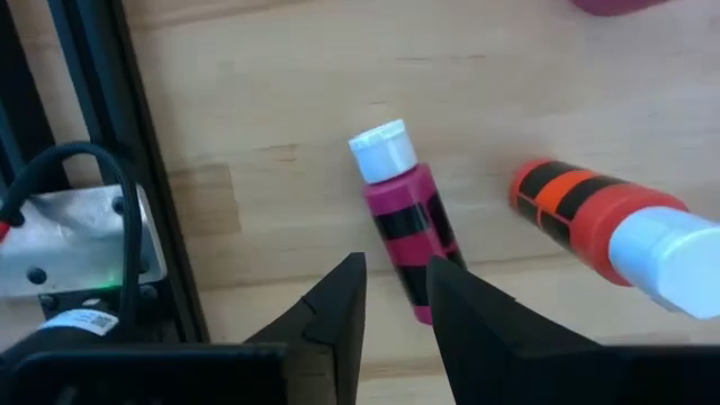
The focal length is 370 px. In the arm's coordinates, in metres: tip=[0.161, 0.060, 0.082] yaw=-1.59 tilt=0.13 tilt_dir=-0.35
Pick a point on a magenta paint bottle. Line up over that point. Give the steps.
Magenta paint bottle: pixel (403, 200)
Spot straight below the gripper: (380, 219)
Error right in the image: about 0.010 m
Error up in the image: about 0.009 m
Image right, in the arm's axes = (cos(yaw), sin(yaw)) = (cos(-1.59), sin(-1.59)) = (-0.019, -1.000)
Image up, in the arm's axes = (-sin(yaw), cos(yaw)) = (1.000, -0.019)
Move = error right * image right + error up * image up = 0.010 * (-0.019, -1.000) + 0.009 * (1.000, -0.019) = (0.009, -0.010) m
Goal = tip + move = (0.161, 0.060) + (0.009, -0.010) = (0.170, 0.050) m
Length of the move = sqrt(0.009^2 + (-0.010)^2) = 0.013 m
Lined up already (within 0.02 m)? 0.013 < 0.02, so yes
